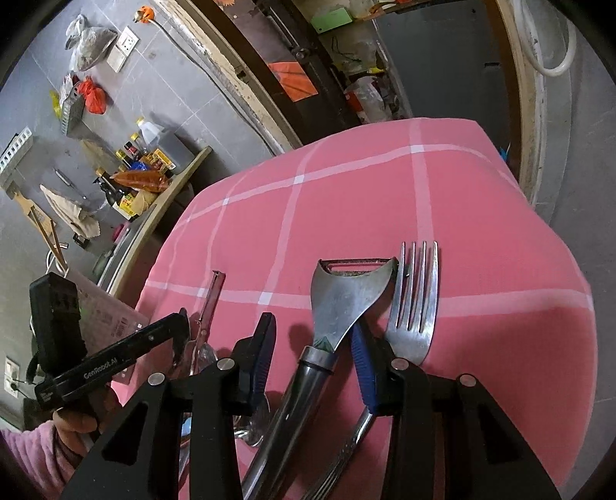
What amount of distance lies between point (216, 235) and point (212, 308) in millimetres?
84

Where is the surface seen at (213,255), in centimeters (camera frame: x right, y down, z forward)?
(-9.6, -0.4, 22.5)

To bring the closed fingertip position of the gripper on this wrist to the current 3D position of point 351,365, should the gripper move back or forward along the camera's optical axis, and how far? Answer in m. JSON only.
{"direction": "back", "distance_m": 0.026}

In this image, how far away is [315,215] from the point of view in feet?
0.543

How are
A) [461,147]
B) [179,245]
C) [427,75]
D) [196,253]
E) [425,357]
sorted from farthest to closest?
1. [427,75]
2. [179,245]
3. [196,253]
4. [461,147]
5. [425,357]

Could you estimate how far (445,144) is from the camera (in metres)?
0.127

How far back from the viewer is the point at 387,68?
792 mm

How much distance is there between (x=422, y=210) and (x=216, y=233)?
7.92 inches

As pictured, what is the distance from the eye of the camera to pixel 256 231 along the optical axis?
0.651 ft

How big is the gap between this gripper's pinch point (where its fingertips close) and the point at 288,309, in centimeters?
2.0

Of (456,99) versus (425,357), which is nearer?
(425,357)

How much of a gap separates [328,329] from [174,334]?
0.152 meters

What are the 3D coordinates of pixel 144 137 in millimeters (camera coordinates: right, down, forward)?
(-543, -402, 564)

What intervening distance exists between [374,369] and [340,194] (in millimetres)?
120

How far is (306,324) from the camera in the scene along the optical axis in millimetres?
130

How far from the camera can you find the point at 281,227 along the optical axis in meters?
0.182

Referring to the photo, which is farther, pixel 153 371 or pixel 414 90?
pixel 414 90

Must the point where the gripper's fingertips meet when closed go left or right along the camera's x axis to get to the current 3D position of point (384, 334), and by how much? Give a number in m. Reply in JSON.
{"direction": "right", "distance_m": 0.034}

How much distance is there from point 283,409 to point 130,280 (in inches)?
23.80

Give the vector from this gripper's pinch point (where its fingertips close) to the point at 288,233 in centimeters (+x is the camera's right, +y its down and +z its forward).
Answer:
(-1.7, -5.6, 4.5)

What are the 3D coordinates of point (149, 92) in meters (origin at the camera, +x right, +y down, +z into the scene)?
(-0.506, -0.529, 0.474)

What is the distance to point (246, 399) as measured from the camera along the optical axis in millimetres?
66

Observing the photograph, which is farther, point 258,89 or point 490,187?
point 258,89

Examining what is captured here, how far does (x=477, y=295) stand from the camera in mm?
84

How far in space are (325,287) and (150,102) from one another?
0.839 metres

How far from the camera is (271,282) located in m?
0.162

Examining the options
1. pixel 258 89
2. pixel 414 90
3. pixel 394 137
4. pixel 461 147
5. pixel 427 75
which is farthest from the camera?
pixel 414 90
